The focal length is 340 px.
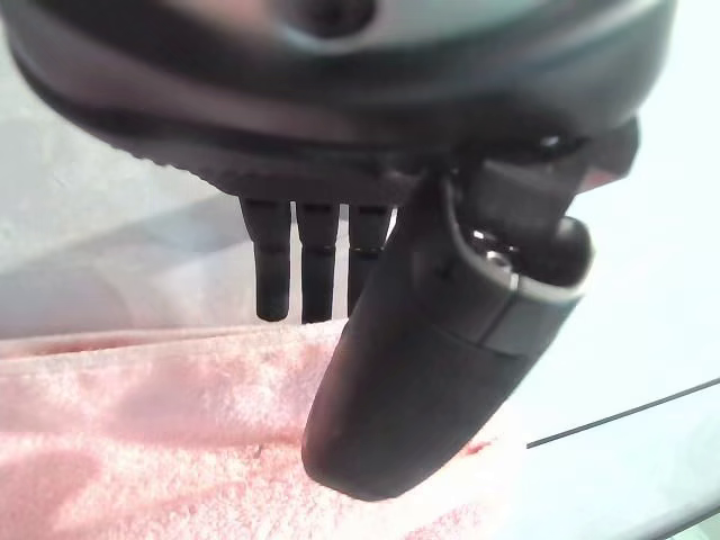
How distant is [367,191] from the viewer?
0.255 feet

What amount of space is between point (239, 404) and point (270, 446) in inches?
0.98

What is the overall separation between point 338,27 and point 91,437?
19.3 cm

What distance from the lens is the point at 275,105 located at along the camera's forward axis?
0.165 feet

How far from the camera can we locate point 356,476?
0.08 m

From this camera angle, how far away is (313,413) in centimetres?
8.6

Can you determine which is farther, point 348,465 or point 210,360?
point 210,360

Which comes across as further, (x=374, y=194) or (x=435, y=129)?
(x=374, y=194)

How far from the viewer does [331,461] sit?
8.0 cm

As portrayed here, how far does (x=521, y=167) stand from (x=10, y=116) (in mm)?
201

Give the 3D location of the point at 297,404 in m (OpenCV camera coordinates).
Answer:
(-0.030, 0.058, 0.158)

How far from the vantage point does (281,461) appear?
15.6 cm

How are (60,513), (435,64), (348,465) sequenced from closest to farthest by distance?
(435,64)
(348,465)
(60,513)

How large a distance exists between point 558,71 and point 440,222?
25mm

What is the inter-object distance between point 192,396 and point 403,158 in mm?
150

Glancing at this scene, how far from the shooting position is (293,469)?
0.15m

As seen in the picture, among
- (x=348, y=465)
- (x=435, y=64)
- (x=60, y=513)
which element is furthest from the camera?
(x=60, y=513)

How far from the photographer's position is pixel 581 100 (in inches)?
1.91

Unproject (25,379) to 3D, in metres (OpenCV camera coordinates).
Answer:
(-0.145, 0.043, 0.145)

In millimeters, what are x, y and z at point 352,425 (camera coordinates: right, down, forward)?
(-2, 31, 71)

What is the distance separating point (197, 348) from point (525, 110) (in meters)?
0.16

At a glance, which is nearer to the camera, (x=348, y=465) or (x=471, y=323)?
(x=471, y=323)

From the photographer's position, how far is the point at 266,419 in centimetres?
15.8
